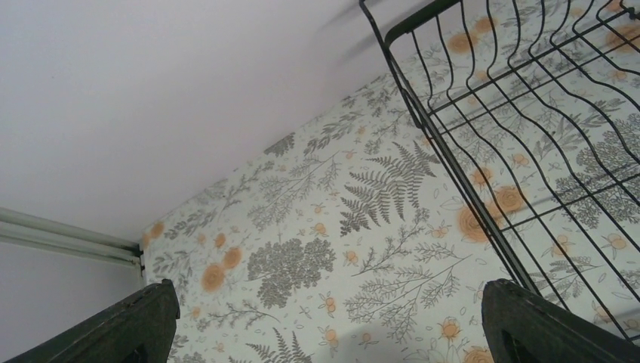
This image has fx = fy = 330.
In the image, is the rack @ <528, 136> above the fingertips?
yes
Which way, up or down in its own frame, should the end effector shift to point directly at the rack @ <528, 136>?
down
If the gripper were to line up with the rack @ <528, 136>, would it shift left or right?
right
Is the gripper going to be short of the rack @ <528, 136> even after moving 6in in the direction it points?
yes
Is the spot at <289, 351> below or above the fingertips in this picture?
below
